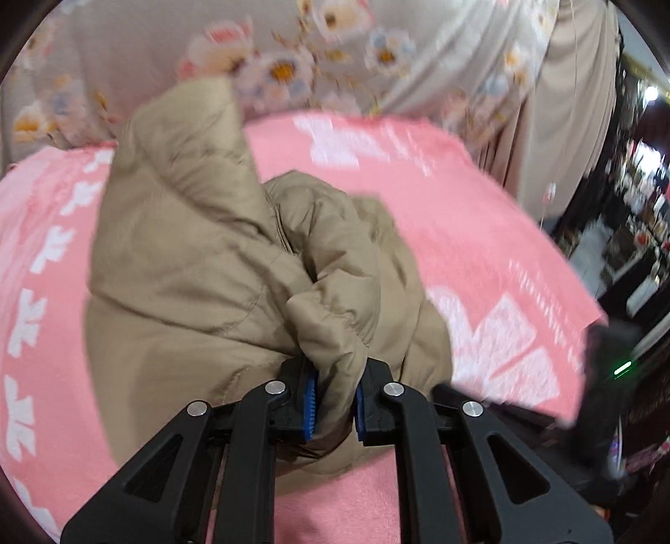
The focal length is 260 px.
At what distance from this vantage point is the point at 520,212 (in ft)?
1.938

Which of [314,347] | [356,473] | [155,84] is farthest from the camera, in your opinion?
[155,84]

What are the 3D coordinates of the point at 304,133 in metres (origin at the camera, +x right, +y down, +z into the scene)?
(-0.077, -0.353, 0.591)

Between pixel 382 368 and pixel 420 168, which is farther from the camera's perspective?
pixel 420 168

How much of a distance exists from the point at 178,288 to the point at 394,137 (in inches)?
30.23

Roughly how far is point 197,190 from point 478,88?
95.2 centimetres

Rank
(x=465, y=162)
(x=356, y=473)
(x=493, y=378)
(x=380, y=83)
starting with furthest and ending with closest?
(x=465, y=162) > (x=380, y=83) > (x=493, y=378) > (x=356, y=473)

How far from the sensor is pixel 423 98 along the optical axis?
668 mm

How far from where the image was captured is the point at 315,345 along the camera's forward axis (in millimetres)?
88

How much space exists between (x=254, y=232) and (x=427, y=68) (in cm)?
81.4

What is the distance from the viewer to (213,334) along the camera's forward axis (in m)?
0.134

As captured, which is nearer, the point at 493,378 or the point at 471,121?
the point at 493,378

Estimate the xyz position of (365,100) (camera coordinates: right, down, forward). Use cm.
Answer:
(9.3, -52.1, 66.1)

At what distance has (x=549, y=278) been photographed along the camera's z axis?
15.99 inches

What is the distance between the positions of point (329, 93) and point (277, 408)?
2.571ft

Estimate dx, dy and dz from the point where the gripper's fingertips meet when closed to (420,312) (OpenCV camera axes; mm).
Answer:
(78, 3, 94)

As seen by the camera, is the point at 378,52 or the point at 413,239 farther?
the point at 378,52

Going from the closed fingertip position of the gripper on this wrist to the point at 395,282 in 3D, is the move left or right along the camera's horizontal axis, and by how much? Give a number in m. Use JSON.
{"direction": "right", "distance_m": 0.055}

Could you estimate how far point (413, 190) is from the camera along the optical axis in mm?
505

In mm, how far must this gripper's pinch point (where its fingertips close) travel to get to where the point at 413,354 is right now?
102

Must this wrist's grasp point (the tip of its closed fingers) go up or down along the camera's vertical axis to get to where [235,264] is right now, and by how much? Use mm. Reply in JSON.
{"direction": "up", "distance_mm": 39}

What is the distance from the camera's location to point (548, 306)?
0.350 m

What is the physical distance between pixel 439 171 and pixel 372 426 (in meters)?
0.692

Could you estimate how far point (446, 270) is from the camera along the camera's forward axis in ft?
1.179

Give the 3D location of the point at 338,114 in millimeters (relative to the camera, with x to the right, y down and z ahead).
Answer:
(10, -475, 681)

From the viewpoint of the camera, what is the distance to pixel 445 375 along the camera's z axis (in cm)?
20.2

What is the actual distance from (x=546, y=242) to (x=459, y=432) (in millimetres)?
704
